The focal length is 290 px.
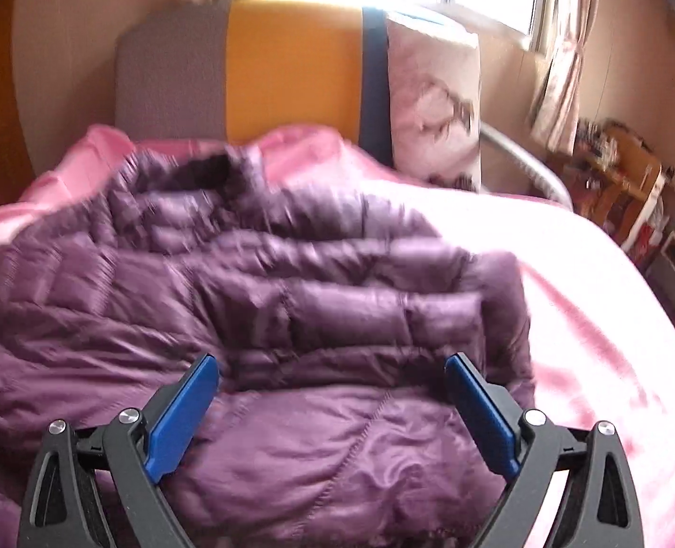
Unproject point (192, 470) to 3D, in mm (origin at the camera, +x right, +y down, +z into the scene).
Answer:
(-54, 74, 82)

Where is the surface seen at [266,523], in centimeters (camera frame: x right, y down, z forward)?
(-2.4, 8.4, 7.0)

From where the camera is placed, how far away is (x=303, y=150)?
0.67 m

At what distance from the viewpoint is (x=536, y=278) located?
0.713 ft

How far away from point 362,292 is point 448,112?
2.434 ft

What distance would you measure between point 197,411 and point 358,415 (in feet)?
0.21

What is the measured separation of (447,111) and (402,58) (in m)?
0.19

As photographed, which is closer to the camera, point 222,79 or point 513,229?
point 513,229

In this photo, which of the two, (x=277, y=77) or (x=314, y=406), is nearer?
(x=314, y=406)

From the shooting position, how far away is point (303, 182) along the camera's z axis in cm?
62.3

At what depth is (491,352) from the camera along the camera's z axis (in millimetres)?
126

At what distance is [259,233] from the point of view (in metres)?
0.18

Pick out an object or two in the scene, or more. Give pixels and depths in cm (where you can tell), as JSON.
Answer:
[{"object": "bedspread", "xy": [591, 316]}, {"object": "deer-print pillow", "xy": [430, 103], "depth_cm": 65.1}, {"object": "jacket", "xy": [259, 292], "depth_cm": 14.5}, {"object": "headboard", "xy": [283, 65], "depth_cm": 63.8}]

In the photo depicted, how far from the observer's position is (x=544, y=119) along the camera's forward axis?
3.159 ft

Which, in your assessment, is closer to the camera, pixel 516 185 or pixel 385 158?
pixel 385 158

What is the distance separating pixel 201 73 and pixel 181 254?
0.74 metres

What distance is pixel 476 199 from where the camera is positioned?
12.12 inches

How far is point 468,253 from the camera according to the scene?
15.2 cm
